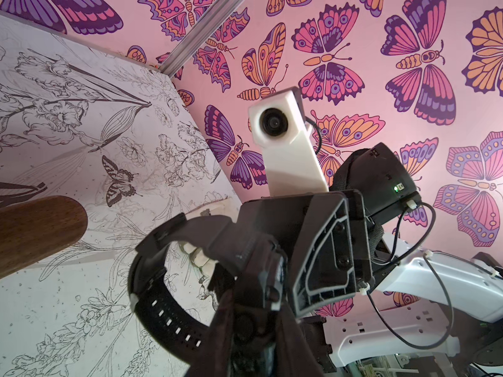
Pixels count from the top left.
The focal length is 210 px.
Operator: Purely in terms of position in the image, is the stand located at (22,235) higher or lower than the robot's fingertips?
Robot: higher
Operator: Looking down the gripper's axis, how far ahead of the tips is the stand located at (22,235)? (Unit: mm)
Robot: 77mm
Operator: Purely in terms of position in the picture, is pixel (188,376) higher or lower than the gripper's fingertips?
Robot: lower
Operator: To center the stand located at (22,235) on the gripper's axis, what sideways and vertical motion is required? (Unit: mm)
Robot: 194mm to the left; 27mm down
